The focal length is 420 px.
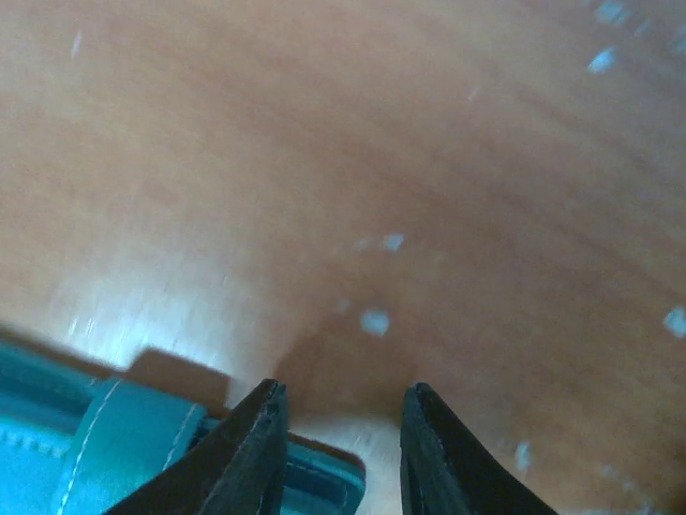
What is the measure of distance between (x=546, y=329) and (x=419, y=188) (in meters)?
0.04

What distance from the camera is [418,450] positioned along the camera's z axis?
76 mm

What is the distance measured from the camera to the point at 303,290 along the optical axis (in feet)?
0.30

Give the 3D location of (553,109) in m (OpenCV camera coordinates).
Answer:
(0.043, -0.030, 0.085)

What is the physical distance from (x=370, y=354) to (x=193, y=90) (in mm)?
67

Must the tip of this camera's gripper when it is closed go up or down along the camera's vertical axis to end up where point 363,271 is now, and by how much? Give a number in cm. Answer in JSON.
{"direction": "up", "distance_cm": 2.9}

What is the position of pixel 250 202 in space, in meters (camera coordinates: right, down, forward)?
(-0.019, -0.011, 0.089)

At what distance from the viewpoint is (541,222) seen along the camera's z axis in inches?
3.50

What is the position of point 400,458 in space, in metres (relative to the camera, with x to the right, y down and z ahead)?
(0.014, 0.048, 0.099)

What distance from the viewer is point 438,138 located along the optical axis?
86 mm

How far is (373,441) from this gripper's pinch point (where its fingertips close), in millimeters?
13

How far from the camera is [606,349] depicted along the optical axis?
0.09 m

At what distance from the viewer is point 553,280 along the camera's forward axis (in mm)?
91

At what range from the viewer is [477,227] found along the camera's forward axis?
0.292ft

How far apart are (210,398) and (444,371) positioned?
0.177 feet

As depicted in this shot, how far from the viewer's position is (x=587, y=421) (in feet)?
0.32

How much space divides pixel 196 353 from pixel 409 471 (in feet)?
0.17

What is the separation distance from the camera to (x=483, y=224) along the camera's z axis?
8.9 cm

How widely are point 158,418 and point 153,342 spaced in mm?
17

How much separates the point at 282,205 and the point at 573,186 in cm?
6.1

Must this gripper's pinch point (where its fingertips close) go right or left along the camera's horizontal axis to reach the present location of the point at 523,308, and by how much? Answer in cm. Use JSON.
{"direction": "right", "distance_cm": 3.8}

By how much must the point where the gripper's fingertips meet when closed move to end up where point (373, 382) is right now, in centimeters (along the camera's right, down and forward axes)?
(0.6, -0.4, 0.0)
